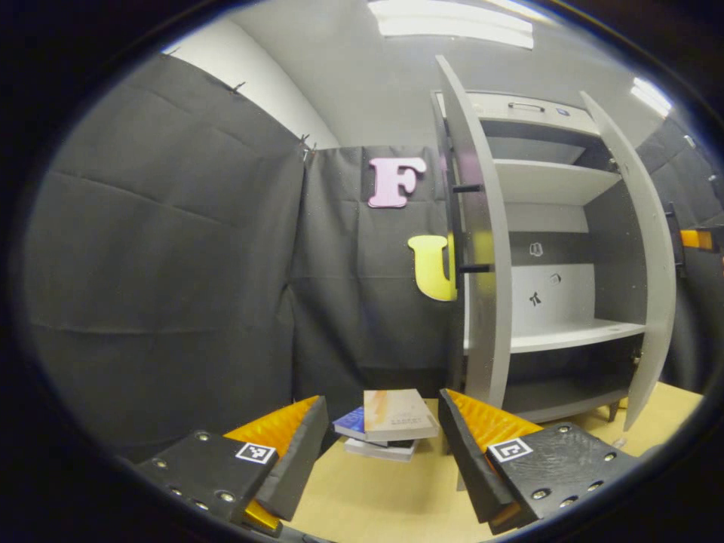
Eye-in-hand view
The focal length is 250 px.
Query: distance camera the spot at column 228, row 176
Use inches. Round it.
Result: It's roughly 29 in from the lens.
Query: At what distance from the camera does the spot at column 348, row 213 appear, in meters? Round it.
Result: The camera is 1.09 m from the spot at column 348, row 213.
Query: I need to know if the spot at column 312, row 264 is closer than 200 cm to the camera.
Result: yes
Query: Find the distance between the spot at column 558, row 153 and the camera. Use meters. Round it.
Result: It's 0.48 m away.
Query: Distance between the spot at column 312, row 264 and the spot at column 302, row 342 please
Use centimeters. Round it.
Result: It's about 39 cm.
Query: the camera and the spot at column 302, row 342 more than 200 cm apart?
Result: no
